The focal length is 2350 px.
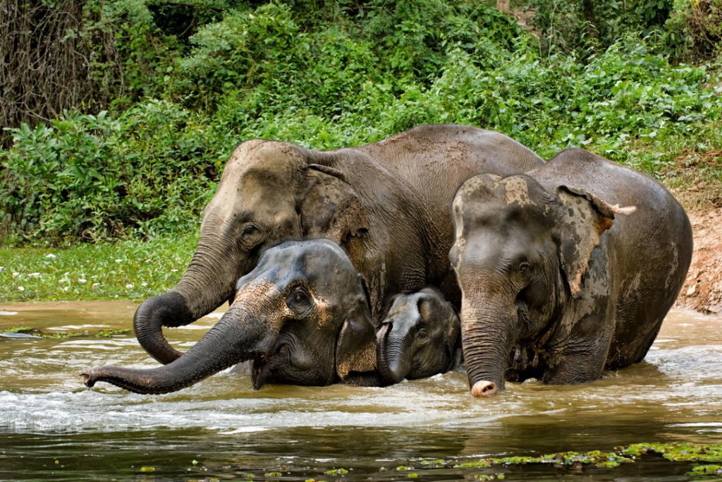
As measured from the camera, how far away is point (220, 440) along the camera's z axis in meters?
10.3

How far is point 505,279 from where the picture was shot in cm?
1291

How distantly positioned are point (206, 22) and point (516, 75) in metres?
8.10

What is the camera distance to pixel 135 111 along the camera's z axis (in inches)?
1363

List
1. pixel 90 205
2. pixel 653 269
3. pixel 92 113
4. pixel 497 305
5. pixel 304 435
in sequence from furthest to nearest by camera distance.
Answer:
pixel 92 113 → pixel 90 205 → pixel 653 269 → pixel 497 305 → pixel 304 435

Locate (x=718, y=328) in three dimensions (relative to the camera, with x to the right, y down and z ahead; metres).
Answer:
(2.87, 0.70, 18.89)

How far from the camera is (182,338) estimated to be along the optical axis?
1883cm

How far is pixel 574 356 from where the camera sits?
1400cm

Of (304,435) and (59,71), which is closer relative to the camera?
(304,435)

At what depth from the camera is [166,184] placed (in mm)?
32687

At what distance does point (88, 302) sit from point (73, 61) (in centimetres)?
1413

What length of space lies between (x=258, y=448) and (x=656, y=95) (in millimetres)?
20262

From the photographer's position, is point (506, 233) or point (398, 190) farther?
point (398, 190)

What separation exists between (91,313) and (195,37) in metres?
14.8

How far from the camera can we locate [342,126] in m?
31.2

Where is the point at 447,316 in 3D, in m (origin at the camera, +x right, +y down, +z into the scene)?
(0.56, 0.49, 15.26)

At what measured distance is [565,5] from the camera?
39594mm

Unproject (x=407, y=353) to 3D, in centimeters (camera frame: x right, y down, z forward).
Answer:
(28, 70, 1448)

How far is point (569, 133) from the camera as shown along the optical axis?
95.1ft

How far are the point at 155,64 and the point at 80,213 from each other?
18.4 ft

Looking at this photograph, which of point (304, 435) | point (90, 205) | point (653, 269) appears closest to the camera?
point (304, 435)

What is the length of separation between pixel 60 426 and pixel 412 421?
5.51 feet

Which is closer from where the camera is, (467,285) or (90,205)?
(467,285)
